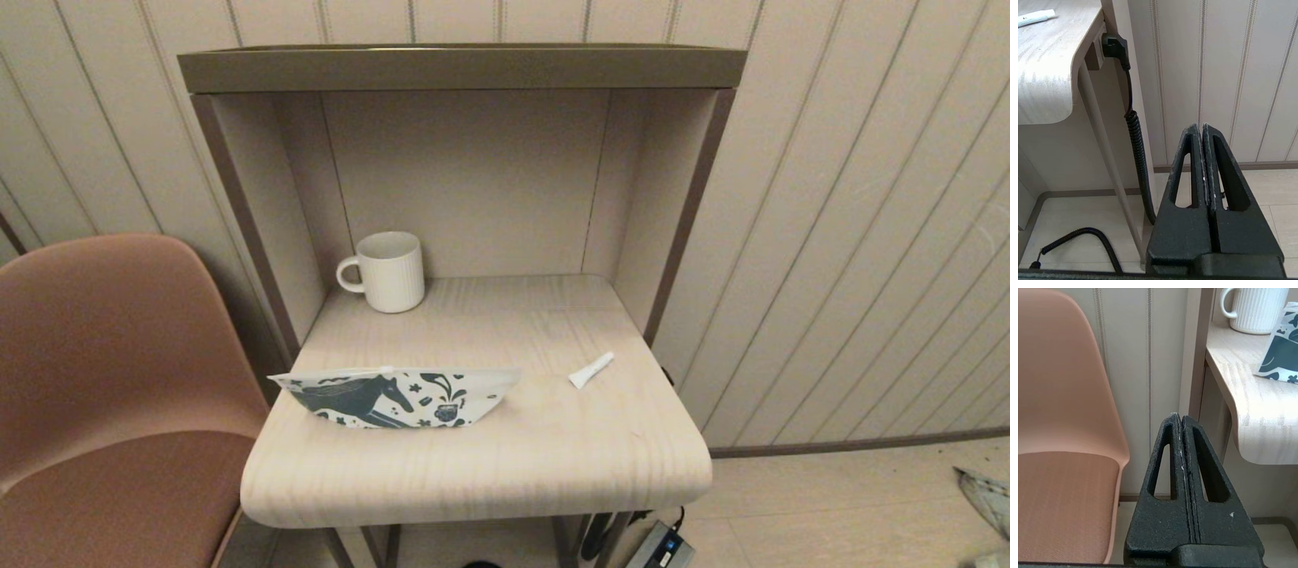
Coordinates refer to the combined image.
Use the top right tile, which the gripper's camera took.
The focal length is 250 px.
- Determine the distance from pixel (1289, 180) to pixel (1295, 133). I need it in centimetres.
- My estimate is 23.7 cm.
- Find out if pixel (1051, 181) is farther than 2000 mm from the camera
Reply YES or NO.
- NO.
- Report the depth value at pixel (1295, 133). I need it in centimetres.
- I'd estimate 95.7 cm.
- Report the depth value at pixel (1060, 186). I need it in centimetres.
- Somewhere near 112.6 cm.
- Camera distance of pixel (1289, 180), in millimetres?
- Looks like 1065 mm.
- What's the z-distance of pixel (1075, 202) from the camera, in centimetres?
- About 112.2 cm from the camera.
